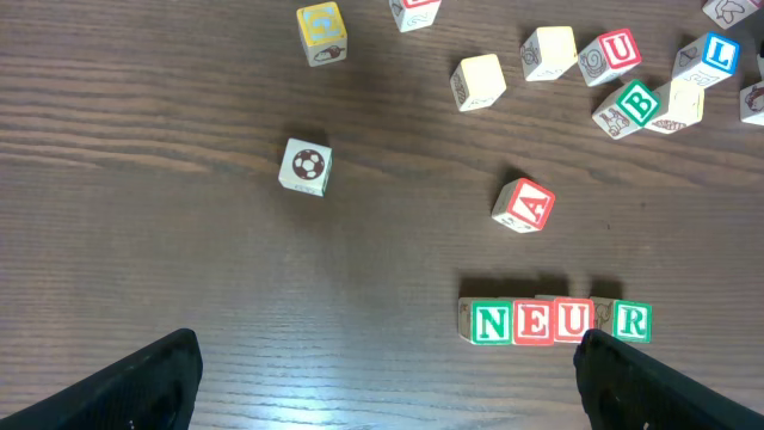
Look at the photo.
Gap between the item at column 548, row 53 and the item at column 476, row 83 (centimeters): 3.5
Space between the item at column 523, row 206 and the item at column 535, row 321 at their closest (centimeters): 4.8
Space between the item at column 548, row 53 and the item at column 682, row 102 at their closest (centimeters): 7.3
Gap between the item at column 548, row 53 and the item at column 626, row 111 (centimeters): 3.8
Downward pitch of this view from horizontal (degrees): 80
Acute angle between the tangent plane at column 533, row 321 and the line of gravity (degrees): 89
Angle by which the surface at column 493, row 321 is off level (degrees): 1
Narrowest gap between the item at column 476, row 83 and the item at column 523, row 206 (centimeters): 6.3
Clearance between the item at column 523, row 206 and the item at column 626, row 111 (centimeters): 8.9
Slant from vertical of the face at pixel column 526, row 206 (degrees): 88
